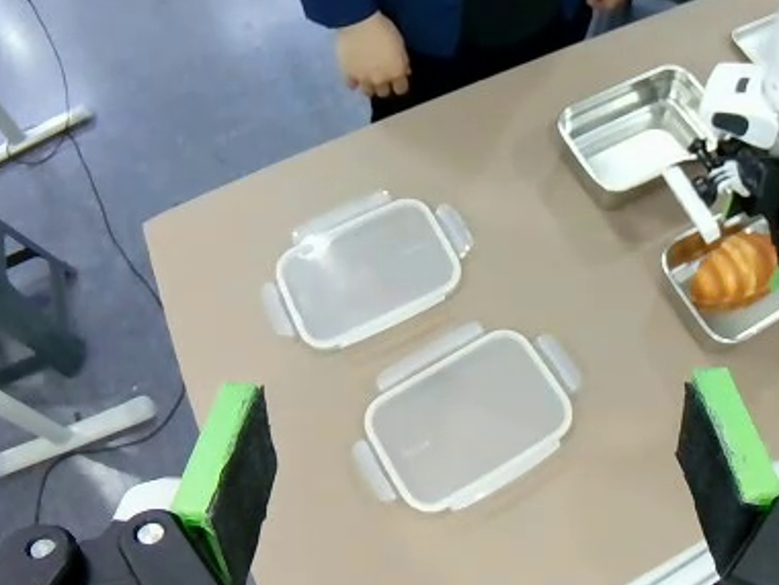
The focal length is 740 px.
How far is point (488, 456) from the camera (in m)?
0.69
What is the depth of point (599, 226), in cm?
82.2
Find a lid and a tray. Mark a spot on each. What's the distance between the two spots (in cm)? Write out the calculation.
Lid: pixel (474, 419), depth ~ 71.1 cm
Tray: pixel (726, 327), depth ~ 74.9 cm
Gap across the image ~ 27.9 cm
Depth gap = 74.9 - 71.1 = 3.8 cm
Distance = sqrt(gap across the image**2 + depth gap**2) = sqrt(27.9**2 + 3.8**2) = 28.2 cm
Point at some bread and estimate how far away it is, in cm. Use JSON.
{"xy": [734, 276], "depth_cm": 68.3}
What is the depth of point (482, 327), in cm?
76.4
